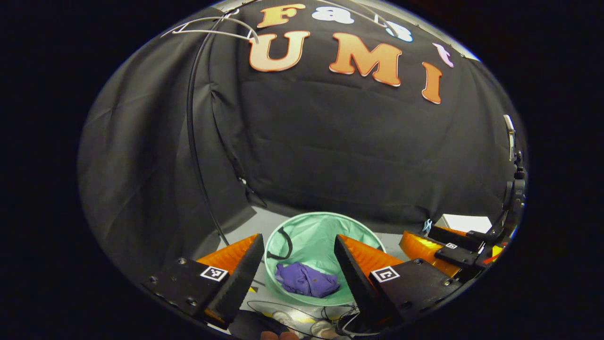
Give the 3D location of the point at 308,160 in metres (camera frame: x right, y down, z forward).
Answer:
(0.040, -0.065, 0.789)

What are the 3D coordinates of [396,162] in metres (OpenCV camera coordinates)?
(0.511, -0.058, 0.698)

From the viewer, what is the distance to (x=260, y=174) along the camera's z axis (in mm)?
937

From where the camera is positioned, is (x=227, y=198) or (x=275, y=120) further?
(x=227, y=198)

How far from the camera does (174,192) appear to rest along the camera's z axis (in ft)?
1.708

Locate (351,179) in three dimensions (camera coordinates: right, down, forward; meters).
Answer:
(0.277, 0.051, 0.800)

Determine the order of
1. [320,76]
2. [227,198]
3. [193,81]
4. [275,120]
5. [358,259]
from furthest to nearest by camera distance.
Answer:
1. [227,198]
2. [275,120]
3. [320,76]
4. [193,81]
5. [358,259]

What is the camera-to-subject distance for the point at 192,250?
597mm

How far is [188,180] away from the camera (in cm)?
59.2

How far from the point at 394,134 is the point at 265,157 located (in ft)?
2.323

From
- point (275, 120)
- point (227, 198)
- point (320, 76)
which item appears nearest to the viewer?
point (320, 76)

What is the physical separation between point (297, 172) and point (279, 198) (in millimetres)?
295

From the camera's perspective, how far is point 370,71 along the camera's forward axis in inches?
18.66

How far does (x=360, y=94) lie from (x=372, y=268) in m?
0.693

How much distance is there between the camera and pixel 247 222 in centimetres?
95.5

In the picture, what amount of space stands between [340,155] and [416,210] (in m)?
0.763

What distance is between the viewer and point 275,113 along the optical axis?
68.4cm

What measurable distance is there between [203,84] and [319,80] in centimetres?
59.7

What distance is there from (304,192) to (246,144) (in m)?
0.487

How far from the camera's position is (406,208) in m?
0.852

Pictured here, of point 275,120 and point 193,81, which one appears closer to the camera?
point 193,81

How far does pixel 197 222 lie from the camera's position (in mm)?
661

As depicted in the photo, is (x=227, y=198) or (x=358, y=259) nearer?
(x=358, y=259)
